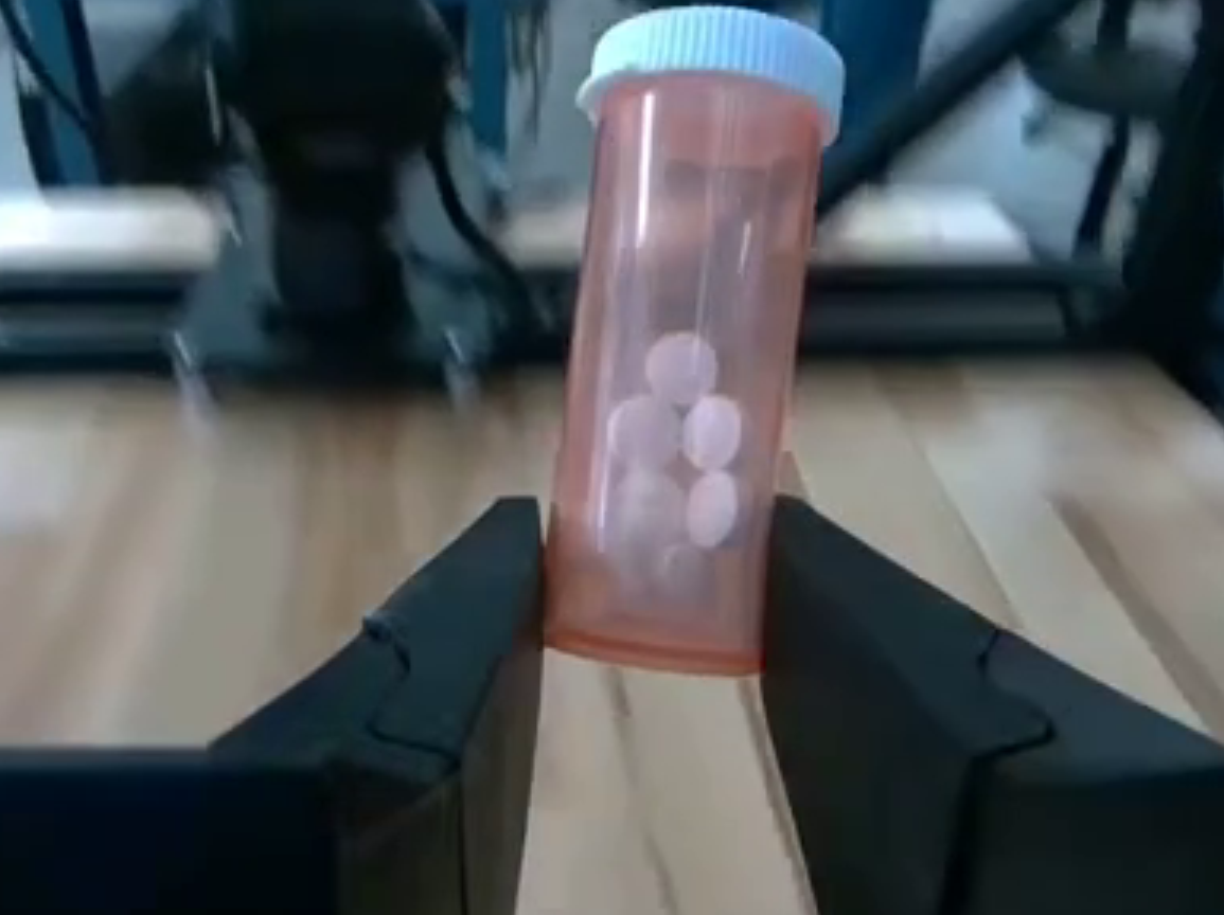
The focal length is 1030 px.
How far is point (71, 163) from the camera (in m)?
1.427
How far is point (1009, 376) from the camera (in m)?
0.445
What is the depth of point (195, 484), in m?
0.372
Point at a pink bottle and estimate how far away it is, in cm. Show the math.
Location: (713, 87)
Endpoints: (628, 661), (722, 10)
Apparent size = √((722 − 628)² + (661 − 10)²) = 658 px
Real size ≈ 6.8 cm
Depth = focal length × real size / apparent size = 1030 × 6.8 / 658 = 10.6 cm
